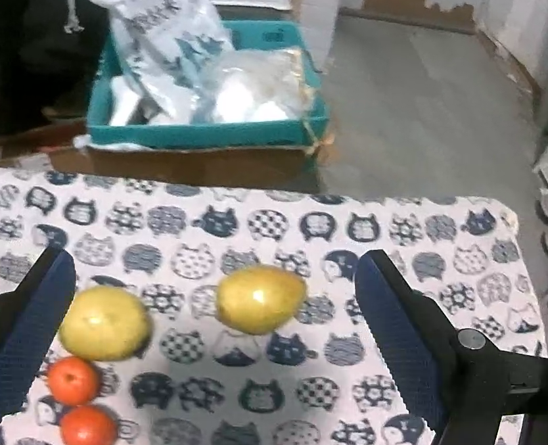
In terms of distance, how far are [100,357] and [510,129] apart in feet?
4.53

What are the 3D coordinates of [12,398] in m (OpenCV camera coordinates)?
(-0.053, 0.041, 0.068)

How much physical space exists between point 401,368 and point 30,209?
41.2 centimetres

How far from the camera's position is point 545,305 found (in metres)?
0.84

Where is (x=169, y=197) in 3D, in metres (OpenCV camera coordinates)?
(-0.110, -0.025, 0.420)

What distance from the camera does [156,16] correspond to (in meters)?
0.53

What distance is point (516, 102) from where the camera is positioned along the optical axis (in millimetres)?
1313

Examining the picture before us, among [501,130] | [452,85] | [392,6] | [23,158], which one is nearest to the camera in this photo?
[23,158]

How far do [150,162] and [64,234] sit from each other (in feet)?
0.71

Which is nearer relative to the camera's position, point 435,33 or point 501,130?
point 501,130

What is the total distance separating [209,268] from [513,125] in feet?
4.21

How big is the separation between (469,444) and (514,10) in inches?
72.57

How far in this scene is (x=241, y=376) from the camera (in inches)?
13.89

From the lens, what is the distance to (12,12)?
1.665 feet

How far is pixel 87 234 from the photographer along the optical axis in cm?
39.7

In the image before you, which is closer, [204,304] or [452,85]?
[204,304]

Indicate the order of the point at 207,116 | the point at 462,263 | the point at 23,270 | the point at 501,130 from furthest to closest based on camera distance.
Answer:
the point at 501,130 > the point at 207,116 > the point at 462,263 > the point at 23,270

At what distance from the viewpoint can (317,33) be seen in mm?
1112

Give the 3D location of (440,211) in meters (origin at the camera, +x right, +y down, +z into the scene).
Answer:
(0.197, -0.006, 0.453)

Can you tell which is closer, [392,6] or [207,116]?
[207,116]

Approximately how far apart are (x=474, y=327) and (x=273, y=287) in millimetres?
222

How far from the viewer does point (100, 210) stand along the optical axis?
41.0cm

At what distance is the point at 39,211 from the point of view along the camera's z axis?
1.269ft
